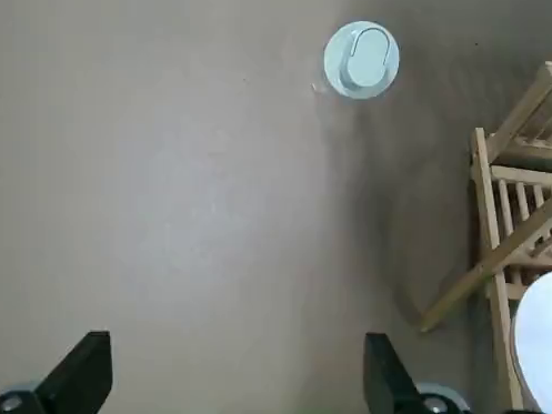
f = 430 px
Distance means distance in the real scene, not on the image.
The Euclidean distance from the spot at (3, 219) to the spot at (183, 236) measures 269 mm.
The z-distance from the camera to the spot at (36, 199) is 613 mm.
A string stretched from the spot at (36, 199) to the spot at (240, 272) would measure 316 mm.
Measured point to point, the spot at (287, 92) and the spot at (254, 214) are 174 mm apart.
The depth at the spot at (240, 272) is 635 mm.
